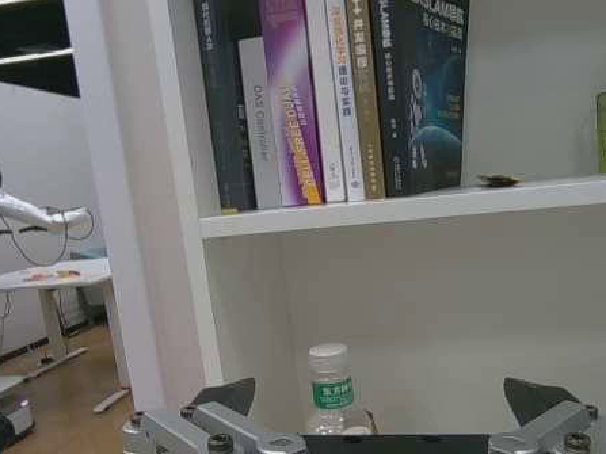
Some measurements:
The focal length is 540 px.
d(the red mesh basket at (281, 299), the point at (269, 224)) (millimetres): red mesh basket not visible
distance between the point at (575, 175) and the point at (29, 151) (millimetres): 4671
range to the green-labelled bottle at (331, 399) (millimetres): 500
